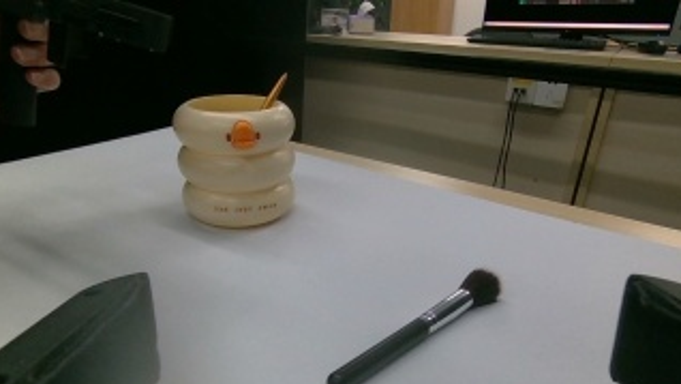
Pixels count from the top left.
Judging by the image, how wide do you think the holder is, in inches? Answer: That'd be about 3.8 inches.
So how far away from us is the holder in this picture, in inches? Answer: It's about 14.8 inches away.
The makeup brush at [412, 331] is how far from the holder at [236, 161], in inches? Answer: Somewhere around 8.0 inches.
